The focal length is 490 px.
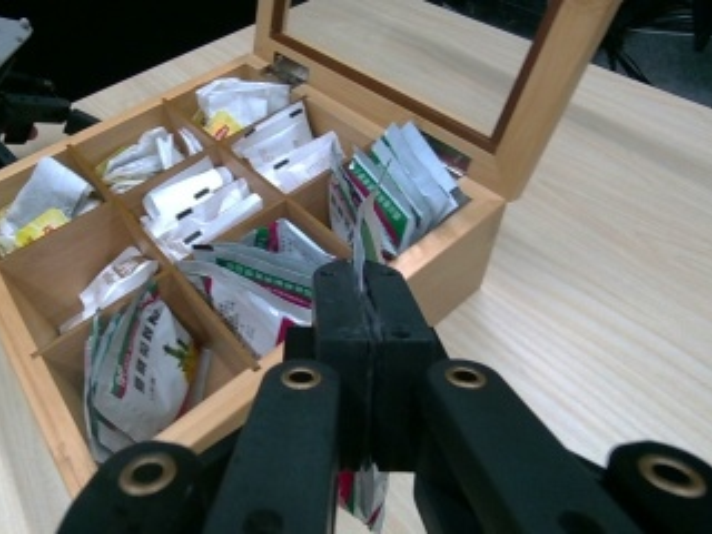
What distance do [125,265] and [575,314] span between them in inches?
10.24

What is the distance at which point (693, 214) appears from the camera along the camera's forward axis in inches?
13.68

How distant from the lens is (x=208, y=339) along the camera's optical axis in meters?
0.249

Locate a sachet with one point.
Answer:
[361, 259]

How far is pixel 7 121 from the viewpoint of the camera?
0.340 meters

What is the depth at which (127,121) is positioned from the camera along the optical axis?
31.0 cm

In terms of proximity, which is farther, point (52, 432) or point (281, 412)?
point (52, 432)

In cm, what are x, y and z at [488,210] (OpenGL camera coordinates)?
(6.5, 2.8, -24.9)

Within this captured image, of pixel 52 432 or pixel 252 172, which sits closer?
pixel 52 432

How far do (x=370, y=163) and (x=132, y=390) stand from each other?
0.158m

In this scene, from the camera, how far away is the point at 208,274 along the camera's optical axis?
230 millimetres

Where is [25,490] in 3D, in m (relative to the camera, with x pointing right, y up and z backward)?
(-0.169, -0.115, -0.232)

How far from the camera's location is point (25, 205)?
10.66 inches

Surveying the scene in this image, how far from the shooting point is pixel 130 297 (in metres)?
0.217

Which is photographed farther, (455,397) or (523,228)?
(523,228)

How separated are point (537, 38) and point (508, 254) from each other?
0.461 feet

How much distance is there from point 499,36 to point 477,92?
0.361ft

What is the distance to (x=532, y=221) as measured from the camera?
0.345 meters
